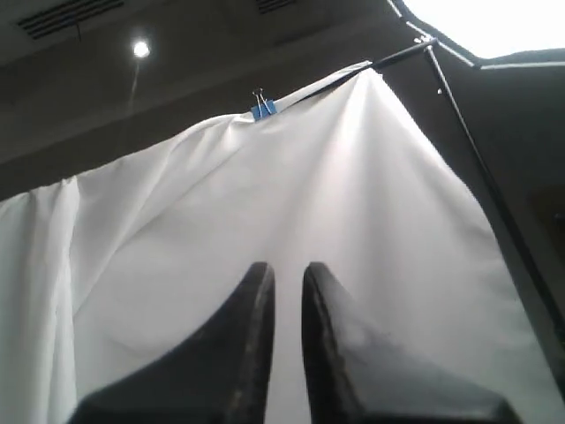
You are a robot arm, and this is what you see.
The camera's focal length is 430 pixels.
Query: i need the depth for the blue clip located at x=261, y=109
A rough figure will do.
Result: approx. 1045 mm
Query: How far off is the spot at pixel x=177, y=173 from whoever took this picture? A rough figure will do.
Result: approx. 1006 mm
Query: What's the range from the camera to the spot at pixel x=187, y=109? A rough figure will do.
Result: approx. 3359 mm
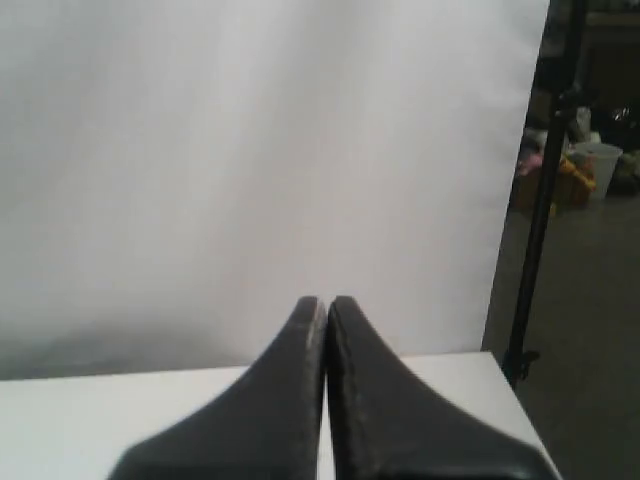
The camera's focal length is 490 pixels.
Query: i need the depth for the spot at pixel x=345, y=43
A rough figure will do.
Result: approx. 545 mm
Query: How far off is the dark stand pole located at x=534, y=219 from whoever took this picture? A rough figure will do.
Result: approx. 669 mm
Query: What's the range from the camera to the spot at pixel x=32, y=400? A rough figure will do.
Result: approx. 648 mm
